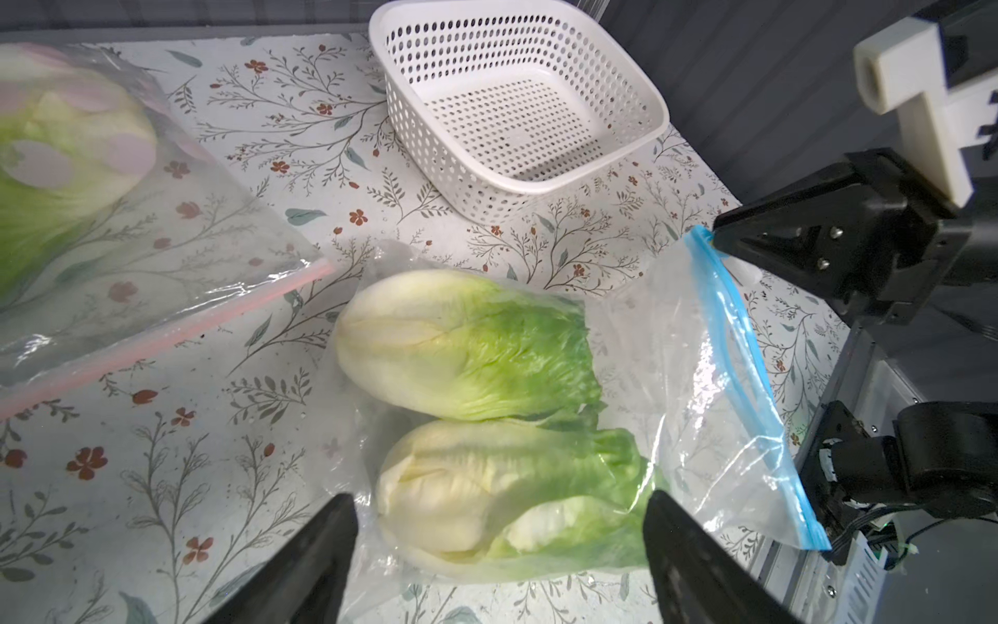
What's the approach distance from the fingertips to the bag at <590, 401>?
around 11.5 cm

What is the lateral distance, with direction, from the gripper tips to the bag at <590, 401>?
right 6.0 cm

